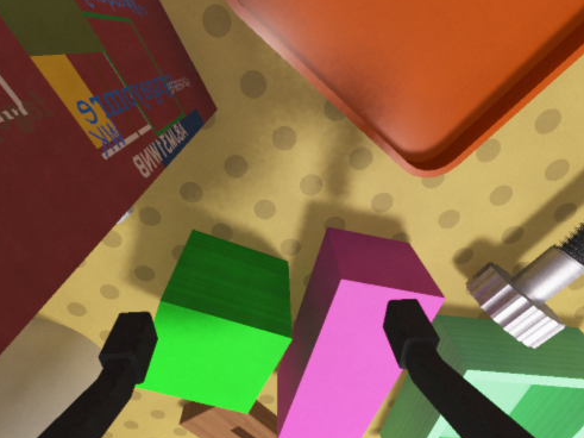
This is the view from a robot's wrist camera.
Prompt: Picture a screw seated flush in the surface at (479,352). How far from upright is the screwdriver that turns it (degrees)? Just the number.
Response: 90

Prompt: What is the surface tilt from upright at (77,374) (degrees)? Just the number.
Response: 7

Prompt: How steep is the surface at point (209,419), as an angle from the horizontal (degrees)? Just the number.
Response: 0

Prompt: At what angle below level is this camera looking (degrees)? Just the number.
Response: 62

